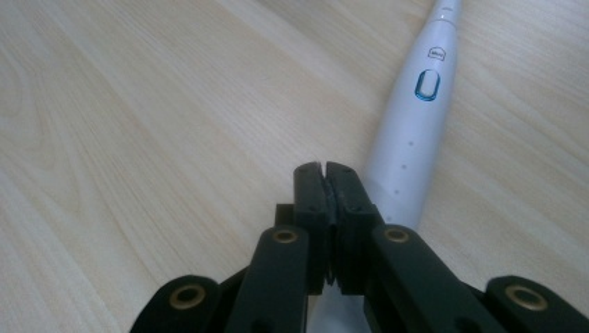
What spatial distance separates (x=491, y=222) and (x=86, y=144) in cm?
19.2

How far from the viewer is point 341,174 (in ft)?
0.308

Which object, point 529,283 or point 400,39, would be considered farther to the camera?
point 400,39

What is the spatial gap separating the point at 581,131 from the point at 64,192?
0.788 feet

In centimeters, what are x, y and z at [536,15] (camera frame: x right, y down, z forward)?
(13.0, -8.1, 16.1)

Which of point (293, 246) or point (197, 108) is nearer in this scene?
point (293, 246)

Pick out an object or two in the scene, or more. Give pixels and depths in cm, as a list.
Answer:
- toothbrush [416,131]: 12.7 cm

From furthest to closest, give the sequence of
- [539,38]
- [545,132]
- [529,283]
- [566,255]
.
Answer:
1. [539,38]
2. [545,132]
3. [566,255]
4. [529,283]

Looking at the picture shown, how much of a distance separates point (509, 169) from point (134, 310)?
0.549ft

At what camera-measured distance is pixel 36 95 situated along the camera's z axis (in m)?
0.169

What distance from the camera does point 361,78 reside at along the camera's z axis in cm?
15.5

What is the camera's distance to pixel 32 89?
0.560 feet

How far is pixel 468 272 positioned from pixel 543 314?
7.3 centimetres

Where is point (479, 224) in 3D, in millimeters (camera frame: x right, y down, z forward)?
(76, 24, 122)

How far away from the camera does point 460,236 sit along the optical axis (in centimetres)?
12.1

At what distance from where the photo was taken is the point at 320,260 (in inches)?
2.97

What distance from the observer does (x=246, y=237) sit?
0.420ft

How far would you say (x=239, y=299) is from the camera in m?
0.052
